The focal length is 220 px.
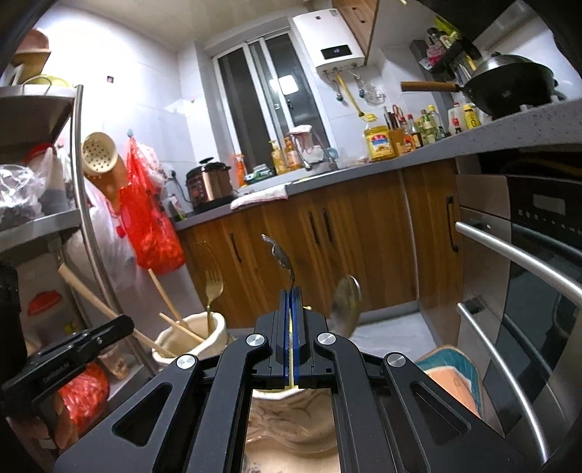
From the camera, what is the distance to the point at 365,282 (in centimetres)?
101.2

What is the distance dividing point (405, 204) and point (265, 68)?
1562 mm

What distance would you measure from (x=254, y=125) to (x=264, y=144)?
0.613 feet

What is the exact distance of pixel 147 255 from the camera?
0.820 meters

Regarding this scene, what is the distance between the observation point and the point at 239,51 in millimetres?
1423

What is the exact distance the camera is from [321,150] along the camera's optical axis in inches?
54.98

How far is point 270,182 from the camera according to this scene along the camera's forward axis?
1.528 m

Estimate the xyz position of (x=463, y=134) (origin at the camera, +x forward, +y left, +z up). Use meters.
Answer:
(0.275, -0.304, 0.188)

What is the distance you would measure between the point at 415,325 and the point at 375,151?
3.219 feet

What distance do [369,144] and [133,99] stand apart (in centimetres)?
145.1

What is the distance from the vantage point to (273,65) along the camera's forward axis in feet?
4.700

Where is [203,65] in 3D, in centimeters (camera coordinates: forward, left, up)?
(133.7, 72.9, 145.7)

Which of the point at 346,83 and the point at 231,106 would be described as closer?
the point at 346,83

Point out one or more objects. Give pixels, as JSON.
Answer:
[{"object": "thin metal utensil handle", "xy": [280, 257]}]

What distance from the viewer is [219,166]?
1189mm

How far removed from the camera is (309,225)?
0.991 meters

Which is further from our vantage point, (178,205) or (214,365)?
(178,205)

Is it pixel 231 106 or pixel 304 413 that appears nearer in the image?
pixel 304 413
